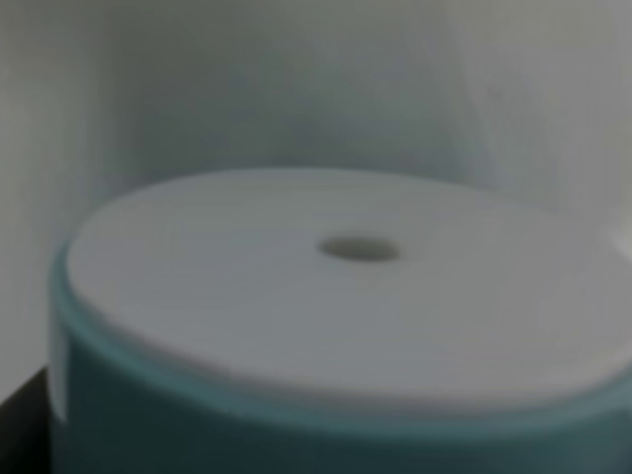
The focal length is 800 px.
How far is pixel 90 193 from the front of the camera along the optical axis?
0.143m

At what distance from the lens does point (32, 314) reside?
0.151 metres

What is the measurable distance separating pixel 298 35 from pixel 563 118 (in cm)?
4.7

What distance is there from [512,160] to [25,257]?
0.290 ft

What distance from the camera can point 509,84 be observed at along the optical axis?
13.6cm

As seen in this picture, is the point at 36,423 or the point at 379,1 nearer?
the point at 36,423

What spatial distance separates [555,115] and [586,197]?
0.052ft

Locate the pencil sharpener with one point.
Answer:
(354, 330)

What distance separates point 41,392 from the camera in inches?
4.03

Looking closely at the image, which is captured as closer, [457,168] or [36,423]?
[36,423]

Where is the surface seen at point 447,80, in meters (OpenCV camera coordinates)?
(0.022, -0.027, 0.136)

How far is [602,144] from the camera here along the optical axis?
0.456ft

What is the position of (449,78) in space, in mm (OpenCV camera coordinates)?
(23, -27, 136)

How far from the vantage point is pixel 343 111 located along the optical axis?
0.454 ft

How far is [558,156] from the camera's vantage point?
14.0 cm

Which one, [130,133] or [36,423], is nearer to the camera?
[36,423]

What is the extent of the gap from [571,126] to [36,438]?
0.097 meters

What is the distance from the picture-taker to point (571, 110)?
137mm
